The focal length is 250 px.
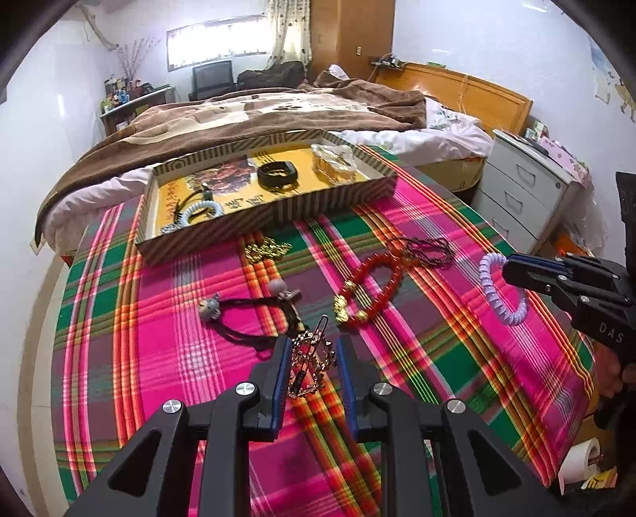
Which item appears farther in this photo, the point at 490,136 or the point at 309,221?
the point at 490,136

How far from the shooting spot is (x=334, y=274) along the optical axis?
22.0cm

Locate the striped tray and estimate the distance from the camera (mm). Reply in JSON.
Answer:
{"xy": [223, 235], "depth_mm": 237}

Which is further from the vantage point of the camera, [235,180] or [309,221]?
[235,180]

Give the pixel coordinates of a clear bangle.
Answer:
(334, 158)

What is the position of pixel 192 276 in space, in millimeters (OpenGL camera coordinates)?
(-117, 2, -213)

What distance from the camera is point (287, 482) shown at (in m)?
0.109

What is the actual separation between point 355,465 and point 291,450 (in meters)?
0.041

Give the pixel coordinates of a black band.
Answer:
[278, 173]

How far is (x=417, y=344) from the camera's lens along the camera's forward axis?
175 mm

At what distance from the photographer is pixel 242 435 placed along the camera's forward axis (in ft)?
0.198

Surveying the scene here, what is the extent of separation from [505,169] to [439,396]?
3.479ft

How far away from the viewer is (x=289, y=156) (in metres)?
0.391

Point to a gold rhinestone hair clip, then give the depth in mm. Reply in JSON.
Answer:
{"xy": [310, 360], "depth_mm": 130}

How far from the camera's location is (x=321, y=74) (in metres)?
1.483

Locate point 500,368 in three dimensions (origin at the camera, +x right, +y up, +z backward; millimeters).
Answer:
(159, -77, -156)

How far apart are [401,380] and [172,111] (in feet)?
4.586

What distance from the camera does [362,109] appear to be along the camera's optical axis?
108.4 centimetres

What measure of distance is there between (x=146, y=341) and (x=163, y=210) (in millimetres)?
204

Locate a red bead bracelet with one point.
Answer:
(378, 282)

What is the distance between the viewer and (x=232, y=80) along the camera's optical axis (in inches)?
71.56

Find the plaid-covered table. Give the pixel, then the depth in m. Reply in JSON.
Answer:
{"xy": [158, 358], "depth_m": 0.157}

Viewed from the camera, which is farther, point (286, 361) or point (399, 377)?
point (399, 377)
